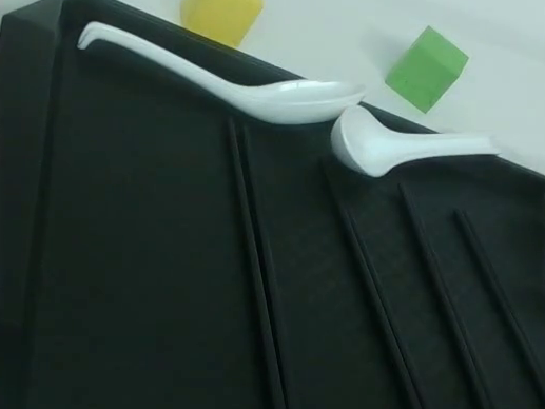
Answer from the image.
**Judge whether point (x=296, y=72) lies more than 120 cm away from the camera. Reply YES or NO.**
NO

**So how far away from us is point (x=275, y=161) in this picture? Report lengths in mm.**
509 mm

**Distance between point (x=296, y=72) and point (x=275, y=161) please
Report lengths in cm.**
10.3 cm

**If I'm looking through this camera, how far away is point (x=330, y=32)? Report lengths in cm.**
64.8 cm

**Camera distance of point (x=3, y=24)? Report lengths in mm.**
456 mm

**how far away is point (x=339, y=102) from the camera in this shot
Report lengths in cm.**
54.1 cm

